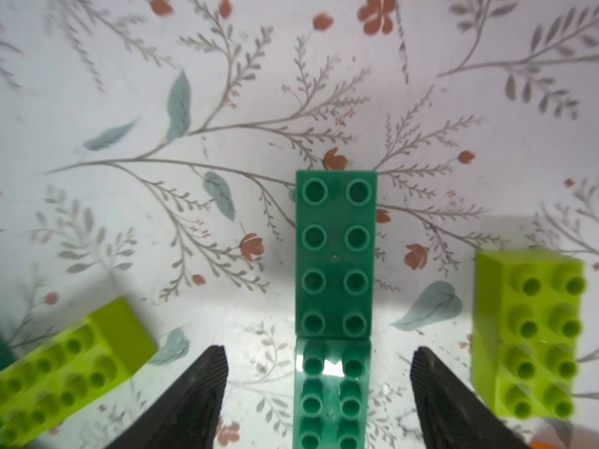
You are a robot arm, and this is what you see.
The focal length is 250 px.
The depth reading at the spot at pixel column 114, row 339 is 5 in.
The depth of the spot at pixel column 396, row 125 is 4 in.
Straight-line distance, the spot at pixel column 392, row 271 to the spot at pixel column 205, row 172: 4 in.
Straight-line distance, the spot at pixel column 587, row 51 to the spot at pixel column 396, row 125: 3 in.
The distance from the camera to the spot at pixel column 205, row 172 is 5 in.
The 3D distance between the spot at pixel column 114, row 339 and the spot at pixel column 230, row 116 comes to 4 in.
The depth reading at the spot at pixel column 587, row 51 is 4 in.
